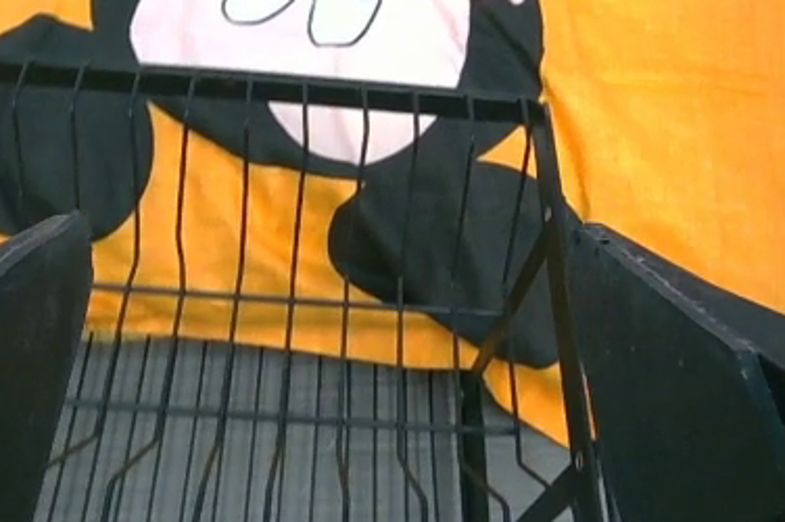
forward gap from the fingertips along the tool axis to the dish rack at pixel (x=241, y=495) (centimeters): 6
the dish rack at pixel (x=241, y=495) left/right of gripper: left
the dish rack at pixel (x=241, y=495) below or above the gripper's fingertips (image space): below
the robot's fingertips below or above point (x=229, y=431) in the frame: above
